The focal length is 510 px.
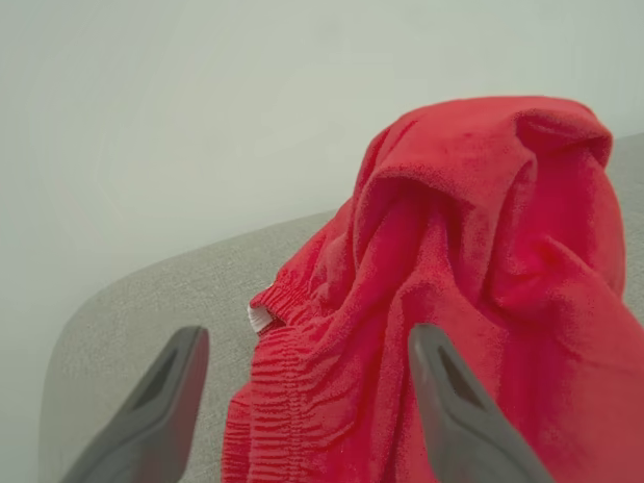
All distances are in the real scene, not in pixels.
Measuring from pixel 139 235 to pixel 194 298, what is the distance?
6.84 inches

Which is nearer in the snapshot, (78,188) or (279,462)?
(279,462)

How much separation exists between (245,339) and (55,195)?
0.249 metres

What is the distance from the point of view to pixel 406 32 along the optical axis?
45.9cm

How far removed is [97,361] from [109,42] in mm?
235

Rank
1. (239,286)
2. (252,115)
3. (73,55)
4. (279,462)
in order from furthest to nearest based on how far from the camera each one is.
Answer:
(252,115) > (73,55) > (239,286) > (279,462)

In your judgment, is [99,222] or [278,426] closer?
[278,426]

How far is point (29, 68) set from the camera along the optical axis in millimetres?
381

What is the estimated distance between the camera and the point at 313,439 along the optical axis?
0.126 meters

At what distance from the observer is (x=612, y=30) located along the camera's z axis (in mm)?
520

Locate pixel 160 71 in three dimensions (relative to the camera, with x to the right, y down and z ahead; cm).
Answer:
(-12.1, -12.7, 41.1)

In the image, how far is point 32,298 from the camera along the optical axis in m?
0.452

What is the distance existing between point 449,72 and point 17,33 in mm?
344

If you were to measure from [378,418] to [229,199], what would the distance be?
36.8 centimetres

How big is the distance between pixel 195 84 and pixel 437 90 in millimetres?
216

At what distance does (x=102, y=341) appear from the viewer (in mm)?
302

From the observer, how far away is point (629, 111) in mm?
575

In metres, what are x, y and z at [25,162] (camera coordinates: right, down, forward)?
(-0.227, -0.059, 0.405)

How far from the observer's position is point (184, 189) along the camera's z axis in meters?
0.457

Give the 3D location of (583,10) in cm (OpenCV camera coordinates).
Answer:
(24.3, -21.2, 50.1)

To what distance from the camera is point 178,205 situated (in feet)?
1.512

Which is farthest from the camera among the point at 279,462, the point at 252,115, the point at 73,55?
the point at 252,115

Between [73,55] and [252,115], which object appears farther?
[252,115]
